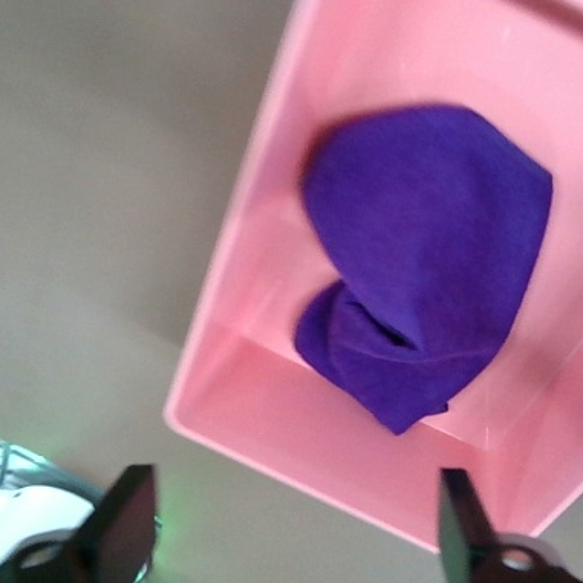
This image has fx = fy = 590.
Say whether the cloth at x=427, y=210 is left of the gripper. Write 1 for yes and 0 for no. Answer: 0
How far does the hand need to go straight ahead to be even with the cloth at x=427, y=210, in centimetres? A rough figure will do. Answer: The remaining forward travel before the fingers are even with the cloth at x=427, y=210 is 20 cm.
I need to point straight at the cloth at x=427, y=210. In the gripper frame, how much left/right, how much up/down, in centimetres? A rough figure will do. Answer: To center the cloth at x=427, y=210 on the tool axis, the gripper moves 6 cm to the right and 8 cm up.
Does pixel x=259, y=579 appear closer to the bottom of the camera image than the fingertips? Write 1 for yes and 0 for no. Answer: 1.
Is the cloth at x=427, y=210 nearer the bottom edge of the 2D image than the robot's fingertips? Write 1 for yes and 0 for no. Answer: 0.
